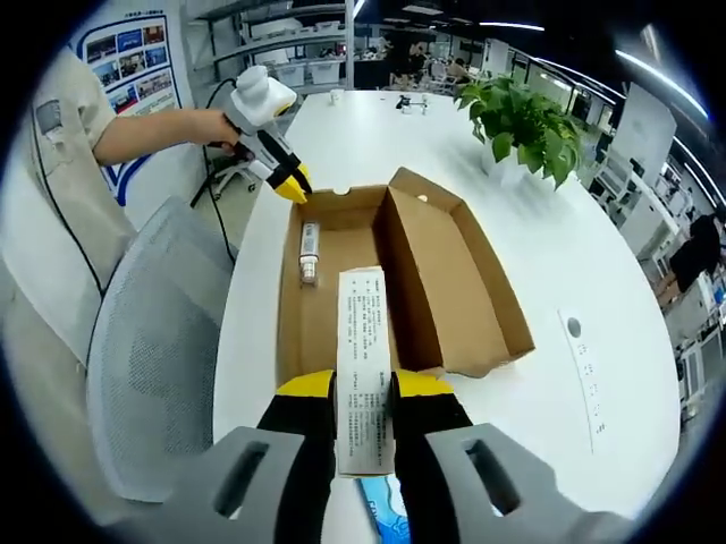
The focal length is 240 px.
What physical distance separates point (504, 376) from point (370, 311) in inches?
10.69

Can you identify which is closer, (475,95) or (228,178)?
(475,95)

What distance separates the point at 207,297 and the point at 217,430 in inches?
8.60

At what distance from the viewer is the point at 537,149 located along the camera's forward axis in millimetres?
397

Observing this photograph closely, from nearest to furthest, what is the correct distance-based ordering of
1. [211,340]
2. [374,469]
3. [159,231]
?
[374,469] → [159,231] → [211,340]

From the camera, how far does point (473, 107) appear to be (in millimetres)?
452

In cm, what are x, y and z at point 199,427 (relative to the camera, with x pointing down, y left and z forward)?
(23.3, 23.9, 22.4)

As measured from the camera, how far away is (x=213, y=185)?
186.5 centimetres

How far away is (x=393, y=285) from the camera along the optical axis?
35.4 cm

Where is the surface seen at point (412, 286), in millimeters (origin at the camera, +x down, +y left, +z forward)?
(23, -59, 286)

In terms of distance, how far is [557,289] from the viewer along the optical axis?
1.150 feet

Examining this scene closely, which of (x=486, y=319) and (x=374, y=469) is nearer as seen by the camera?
(x=374, y=469)

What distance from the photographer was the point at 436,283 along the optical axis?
271mm

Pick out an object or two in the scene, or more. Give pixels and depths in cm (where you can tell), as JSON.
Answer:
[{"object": "white printed carton-like pack", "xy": [363, 351], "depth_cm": 11.4}, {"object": "round white tabletop", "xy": [589, 283]}, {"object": "blue packet", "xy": [381, 498]}, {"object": "white cap", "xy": [306, 244], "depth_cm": 37.0}, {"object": "open brown cardboard shoe box", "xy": [449, 283], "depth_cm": 28.9}]

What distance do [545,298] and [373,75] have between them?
10.573ft

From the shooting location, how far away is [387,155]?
622 millimetres

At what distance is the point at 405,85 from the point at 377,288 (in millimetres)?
5562

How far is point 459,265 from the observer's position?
335 millimetres
